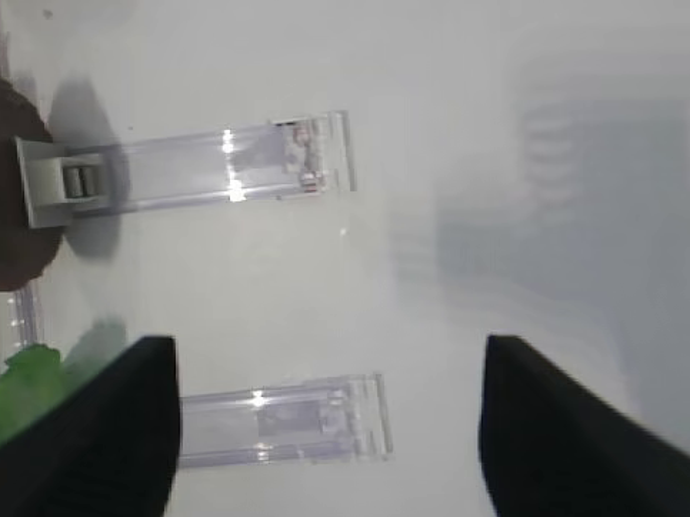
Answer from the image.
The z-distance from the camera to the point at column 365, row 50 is 12.6 in.
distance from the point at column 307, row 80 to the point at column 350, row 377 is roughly 5.6 in
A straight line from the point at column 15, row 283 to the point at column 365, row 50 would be 7.2 in long.
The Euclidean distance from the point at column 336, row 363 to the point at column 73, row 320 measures 5.2 in.
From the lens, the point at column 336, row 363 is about 13.2 in away.
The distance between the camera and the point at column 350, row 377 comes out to 13.2 in.
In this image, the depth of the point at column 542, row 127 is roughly 12.4 in.
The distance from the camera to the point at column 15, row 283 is 11.3 in.
